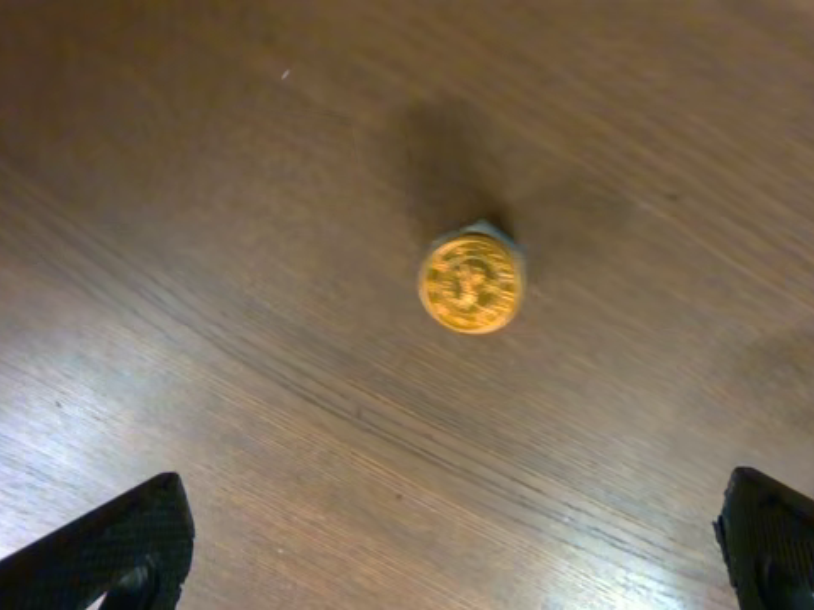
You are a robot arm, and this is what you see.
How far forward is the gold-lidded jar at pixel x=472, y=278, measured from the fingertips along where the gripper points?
Around 0.133 m
